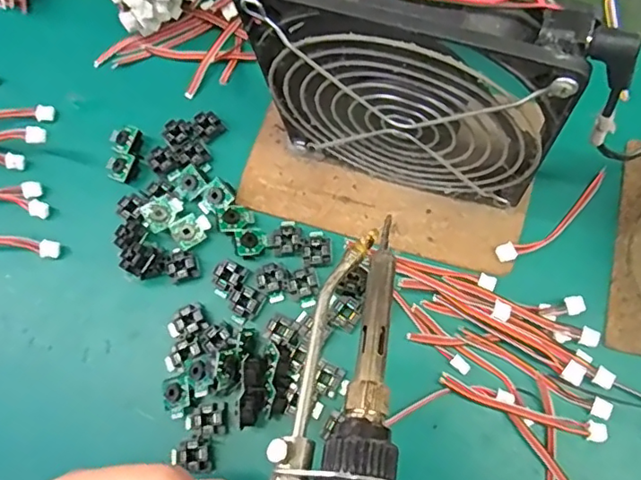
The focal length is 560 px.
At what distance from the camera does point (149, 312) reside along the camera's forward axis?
283 mm

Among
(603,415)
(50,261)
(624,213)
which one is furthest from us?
(50,261)

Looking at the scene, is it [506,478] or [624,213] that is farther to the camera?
[624,213]

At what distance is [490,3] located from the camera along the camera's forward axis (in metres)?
0.170

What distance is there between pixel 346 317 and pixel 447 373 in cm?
5.4

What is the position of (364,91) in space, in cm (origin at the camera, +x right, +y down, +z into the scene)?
(1.8, -5.7, 21.5)

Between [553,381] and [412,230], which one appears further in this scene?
[412,230]

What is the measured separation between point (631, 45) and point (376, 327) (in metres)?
0.111

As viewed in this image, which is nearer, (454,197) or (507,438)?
(507,438)

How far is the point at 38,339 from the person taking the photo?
28.8 centimetres

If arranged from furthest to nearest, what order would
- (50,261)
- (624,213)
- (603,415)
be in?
(50,261) > (624,213) > (603,415)

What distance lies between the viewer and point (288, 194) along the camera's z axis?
0.292 meters

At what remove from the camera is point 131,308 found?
0.285 metres

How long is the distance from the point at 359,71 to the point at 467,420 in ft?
0.525

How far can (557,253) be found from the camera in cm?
26.7

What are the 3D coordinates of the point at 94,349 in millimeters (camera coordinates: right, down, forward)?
(-107, 53, 282)

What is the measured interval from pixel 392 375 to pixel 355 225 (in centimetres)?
7.6

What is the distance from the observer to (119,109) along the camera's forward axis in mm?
324

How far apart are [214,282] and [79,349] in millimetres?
71

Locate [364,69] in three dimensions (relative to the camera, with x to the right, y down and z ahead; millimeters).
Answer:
(16, -61, 199)

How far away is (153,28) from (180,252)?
136 millimetres

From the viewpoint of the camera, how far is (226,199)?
288 mm

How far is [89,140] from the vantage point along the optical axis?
0.321 meters
